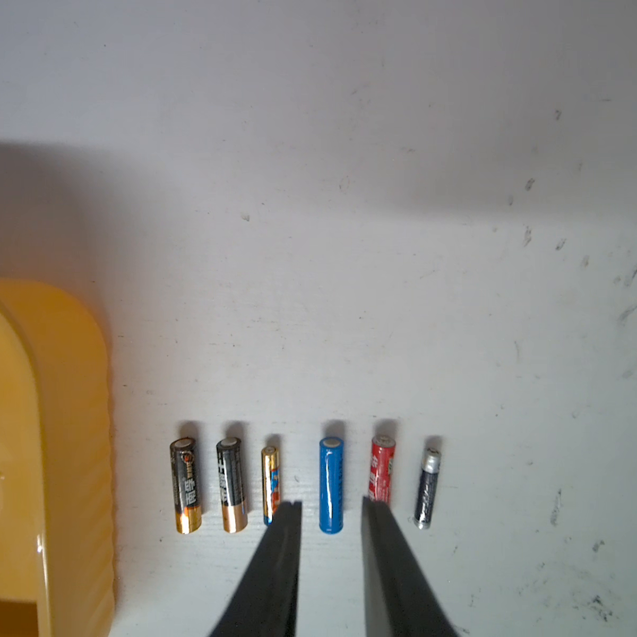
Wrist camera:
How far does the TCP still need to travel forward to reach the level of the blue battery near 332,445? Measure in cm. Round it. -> It's 8 cm.
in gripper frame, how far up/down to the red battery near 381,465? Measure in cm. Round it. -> You'd move 7 cm down.
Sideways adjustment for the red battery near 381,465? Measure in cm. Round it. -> About 3 cm right, I think.
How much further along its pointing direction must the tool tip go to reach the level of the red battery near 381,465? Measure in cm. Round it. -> Roughly 8 cm ahead of the tips.
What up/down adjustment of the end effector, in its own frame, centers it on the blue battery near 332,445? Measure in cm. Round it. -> You'd move 6 cm down.
